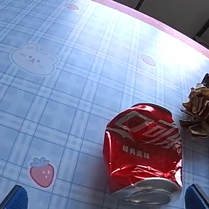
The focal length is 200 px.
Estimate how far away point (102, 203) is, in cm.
19.5
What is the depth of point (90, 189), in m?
0.198
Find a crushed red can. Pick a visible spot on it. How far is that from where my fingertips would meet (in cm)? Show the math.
Where the fingertips would meet: at (107, 184), depth: about 13.1 cm
Crushed red can: at (143, 151), depth: about 21.0 cm
Ahead = object depth - fingertip depth = 21.0 - 13.1 = 7.9 cm
Right of the fingertips: about 3.8 cm
Down from the fingertips: about -1.5 cm
Distance = sqrt(ahead^2 + right^2 + down^2) = sqrt(7.9^2 + 3.8^2 + (-1.5)^2) = 8.9 cm
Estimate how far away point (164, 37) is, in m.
0.397
